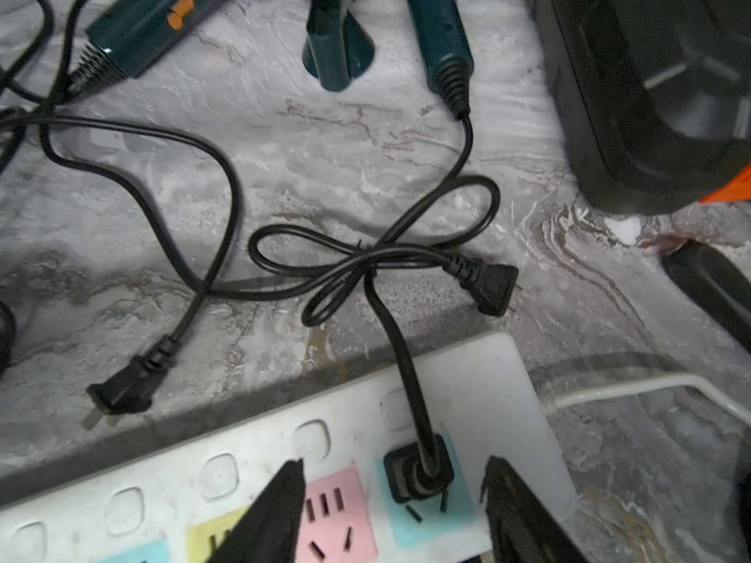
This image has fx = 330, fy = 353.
<question>Would shifting the gripper to the right, as the camera sees it, shrink its sideways misalignment with the black plug at x=120, y=396? Answer in JSON.</question>
<answer>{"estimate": "no"}</answer>
<question>If each half of the frame held a separate inventory, which half's inventory, left or right, would be missing the black plug at x=120, y=396? Answer in JSON.</question>
<answer>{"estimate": "right"}</answer>
